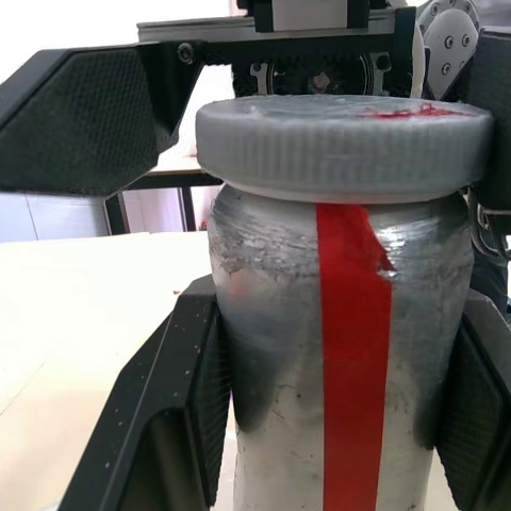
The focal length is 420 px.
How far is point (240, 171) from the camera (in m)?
0.060
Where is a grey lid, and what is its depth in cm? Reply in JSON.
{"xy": [350, 149], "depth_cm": 5.4}
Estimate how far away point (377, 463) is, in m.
0.073
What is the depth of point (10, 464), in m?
0.253
